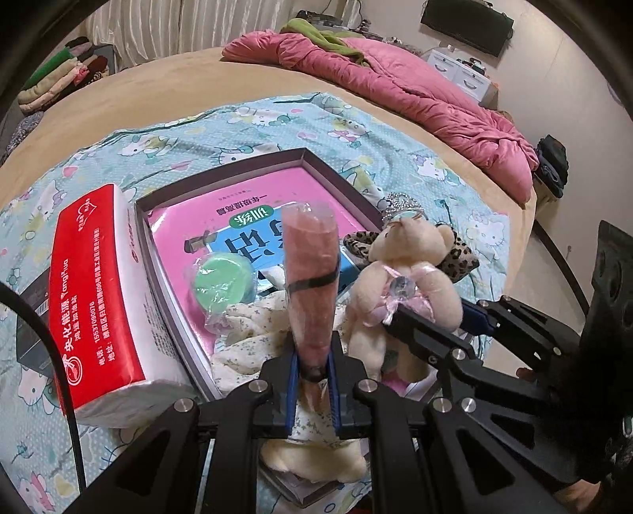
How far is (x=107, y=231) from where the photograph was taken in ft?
0.400

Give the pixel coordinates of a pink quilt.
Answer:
(395,78)

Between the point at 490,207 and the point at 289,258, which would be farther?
the point at 490,207

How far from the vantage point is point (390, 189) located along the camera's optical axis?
337 mm

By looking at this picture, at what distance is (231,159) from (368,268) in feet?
0.930

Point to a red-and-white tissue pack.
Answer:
[90,300]

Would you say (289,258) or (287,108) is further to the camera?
(287,108)

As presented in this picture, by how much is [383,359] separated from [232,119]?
466mm

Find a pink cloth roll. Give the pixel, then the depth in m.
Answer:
[312, 269], 0.080 m

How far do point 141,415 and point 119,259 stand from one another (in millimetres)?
108

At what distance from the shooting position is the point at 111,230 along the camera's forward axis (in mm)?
125

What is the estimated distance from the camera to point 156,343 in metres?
0.118

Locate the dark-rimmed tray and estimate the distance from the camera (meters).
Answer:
[221, 177], 0.254 meters

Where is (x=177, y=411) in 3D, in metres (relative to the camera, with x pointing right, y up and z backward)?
(-0.044, -0.044, -0.061)

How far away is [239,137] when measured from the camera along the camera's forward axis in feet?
1.124

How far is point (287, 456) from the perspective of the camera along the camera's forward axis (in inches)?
4.42

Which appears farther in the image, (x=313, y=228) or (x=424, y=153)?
(x=424, y=153)

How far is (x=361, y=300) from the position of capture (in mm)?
131

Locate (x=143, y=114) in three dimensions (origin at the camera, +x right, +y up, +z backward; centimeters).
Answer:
(-39.1, 37.1, -35.7)

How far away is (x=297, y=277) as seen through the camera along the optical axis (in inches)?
3.27

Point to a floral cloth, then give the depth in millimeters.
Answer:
(253, 328), 125 millimeters

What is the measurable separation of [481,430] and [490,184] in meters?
0.643

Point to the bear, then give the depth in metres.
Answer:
[404,269], 0.139 metres
